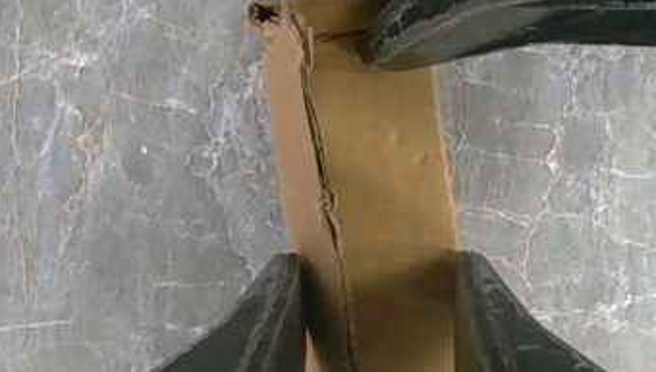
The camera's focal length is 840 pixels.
real distance the point at x=58, y=255 to the point at x=481, y=47: 21.7 centimetres
the point at x=373, y=278 range from camera: 14.4 centimetres
the point at x=58, y=255 depth: 30.7 centimetres
farther one between the point at x=545, y=176 and the point at x=438, y=361: the point at x=545, y=176
the point at x=481, y=47 distance from viewpoint: 13.2 centimetres
point-to-point distance the point at x=373, y=278–the point at x=545, y=176: 14.1 centimetres
the point at x=438, y=361 / the point at x=537, y=122 distance: 14.2 centimetres
the point at x=303, y=49 observed depth: 14.4 centimetres
